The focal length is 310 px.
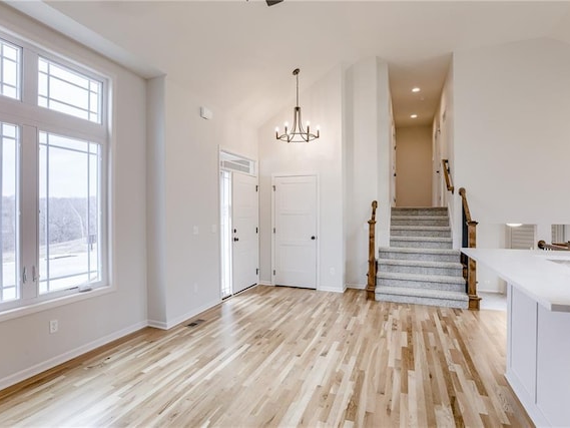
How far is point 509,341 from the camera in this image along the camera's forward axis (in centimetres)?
249

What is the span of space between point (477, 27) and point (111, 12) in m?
4.91

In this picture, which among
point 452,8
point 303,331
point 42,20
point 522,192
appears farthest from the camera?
point 522,192

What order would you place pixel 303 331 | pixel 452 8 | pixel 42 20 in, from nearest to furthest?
pixel 42 20 → pixel 303 331 → pixel 452 8

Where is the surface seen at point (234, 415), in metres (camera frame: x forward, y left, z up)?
(2.08, 0.34, -1.35)

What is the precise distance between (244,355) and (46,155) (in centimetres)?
259

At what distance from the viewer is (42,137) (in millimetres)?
2745

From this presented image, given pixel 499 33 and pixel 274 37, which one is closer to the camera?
pixel 274 37

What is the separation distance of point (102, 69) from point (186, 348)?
2.99 m

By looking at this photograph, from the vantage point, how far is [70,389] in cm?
239

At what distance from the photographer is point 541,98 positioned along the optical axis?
4.95 m

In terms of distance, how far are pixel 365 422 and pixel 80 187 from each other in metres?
3.22

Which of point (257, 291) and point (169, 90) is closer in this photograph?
point (169, 90)

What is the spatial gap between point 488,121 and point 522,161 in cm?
83

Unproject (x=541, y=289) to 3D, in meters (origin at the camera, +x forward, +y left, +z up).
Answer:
(1.41, -1.14, -0.34)

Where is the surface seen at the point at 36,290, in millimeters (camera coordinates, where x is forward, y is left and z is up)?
(2664, 2155, -659)

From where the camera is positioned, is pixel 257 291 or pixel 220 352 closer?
pixel 220 352

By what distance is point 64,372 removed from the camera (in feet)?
8.65

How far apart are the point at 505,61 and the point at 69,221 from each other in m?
6.52

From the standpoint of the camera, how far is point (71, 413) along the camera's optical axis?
2.10 meters

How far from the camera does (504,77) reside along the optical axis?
5.10 m

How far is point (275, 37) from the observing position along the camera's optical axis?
406 centimetres

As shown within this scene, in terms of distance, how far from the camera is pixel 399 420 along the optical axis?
205cm
